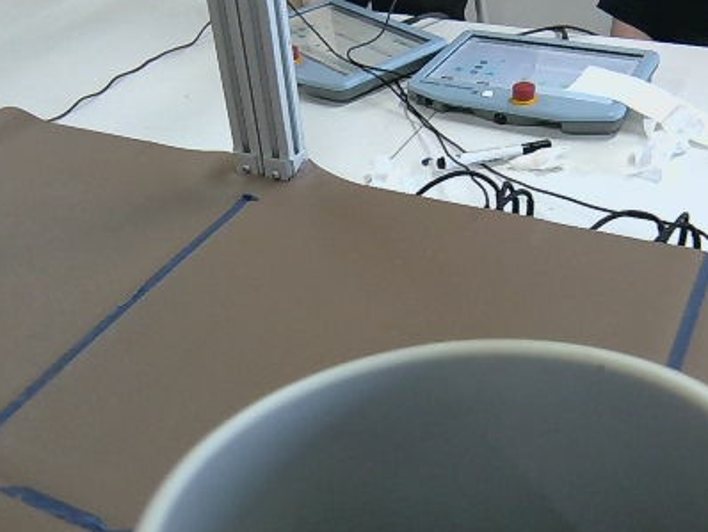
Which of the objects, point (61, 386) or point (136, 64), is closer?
point (61, 386)

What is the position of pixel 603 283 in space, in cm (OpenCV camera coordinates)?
(19.1, 1.4, 62.2)

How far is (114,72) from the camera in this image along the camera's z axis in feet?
4.33

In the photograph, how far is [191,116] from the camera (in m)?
1.17

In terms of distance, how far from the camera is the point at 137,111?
3.926 feet

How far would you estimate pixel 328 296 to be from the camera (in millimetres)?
638

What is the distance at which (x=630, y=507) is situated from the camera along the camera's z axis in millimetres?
140

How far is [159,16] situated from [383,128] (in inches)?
25.47

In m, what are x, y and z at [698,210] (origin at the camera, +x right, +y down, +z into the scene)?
(0.369, -0.059, 0.868)

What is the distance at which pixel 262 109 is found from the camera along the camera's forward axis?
0.74 meters

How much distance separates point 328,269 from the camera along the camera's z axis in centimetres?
66.7

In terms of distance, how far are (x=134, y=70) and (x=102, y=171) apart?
53.8cm

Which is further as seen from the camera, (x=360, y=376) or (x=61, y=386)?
(x=61, y=386)

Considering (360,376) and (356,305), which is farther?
(356,305)

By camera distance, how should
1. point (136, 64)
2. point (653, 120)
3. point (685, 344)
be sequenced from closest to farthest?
point (685, 344)
point (653, 120)
point (136, 64)

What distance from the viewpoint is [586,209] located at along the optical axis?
88.5 cm

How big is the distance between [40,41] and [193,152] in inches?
30.24

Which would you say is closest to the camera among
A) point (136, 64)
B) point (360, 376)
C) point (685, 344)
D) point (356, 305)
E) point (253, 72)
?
point (360, 376)

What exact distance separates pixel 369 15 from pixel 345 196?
2.215 feet

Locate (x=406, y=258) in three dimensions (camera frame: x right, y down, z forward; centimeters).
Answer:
(4.3, -0.6, 66.9)

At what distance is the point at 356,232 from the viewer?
27.81 inches

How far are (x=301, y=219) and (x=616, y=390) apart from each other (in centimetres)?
60.3

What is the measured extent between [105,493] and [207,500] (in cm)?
40.0
